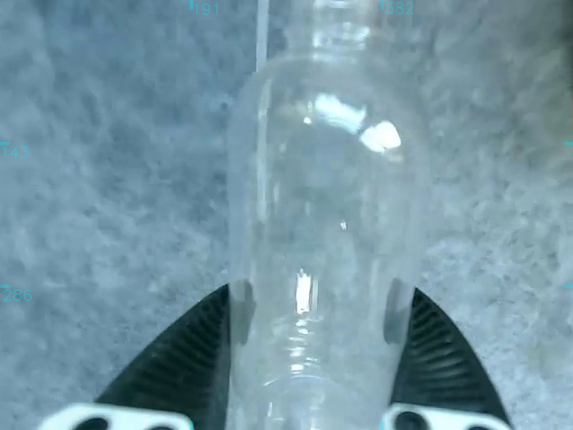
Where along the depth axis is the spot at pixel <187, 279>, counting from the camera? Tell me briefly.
Somewhere near 6.0 inches.

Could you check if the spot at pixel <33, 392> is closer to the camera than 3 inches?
no

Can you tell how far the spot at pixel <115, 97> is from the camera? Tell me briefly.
Approximately 5.3 inches.

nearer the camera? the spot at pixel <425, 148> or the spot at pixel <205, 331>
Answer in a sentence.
The spot at pixel <205, 331> is nearer.

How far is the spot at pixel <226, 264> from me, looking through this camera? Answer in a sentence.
Its depth is about 5.9 inches.

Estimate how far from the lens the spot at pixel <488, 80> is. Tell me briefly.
Depth: 5.3 inches.

